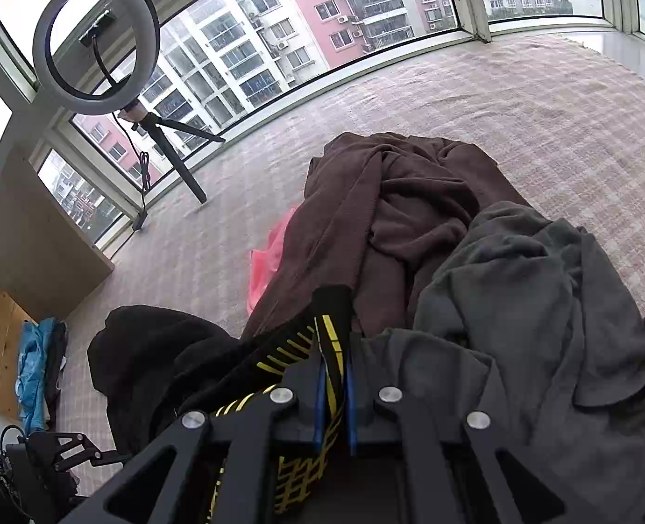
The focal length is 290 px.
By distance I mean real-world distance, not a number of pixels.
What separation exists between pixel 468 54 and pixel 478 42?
9.3 centimetres

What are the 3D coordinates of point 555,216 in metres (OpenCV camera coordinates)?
(0.215, -0.043, 0.199)

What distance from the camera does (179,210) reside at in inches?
19.87

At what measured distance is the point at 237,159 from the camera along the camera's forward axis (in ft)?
1.653

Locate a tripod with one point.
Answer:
(91, 37)

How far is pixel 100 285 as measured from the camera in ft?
1.812

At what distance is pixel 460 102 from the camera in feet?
1.089

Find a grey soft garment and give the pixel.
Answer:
(544, 326)

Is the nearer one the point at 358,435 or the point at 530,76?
the point at 358,435

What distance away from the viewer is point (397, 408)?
0.071 metres

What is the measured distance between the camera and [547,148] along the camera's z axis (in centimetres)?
23.6

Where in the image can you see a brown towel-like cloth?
[405, 214]

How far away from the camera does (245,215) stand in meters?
0.388

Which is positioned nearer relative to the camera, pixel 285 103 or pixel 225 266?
pixel 225 266

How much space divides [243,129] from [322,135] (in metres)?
0.216

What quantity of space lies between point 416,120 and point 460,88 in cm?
11.8

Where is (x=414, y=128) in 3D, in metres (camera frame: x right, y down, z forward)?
(0.120, -0.178, 0.339)

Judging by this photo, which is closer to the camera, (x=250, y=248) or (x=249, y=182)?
(x=250, y=248)

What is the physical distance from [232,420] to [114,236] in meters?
0.774

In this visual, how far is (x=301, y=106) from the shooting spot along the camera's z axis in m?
0.516
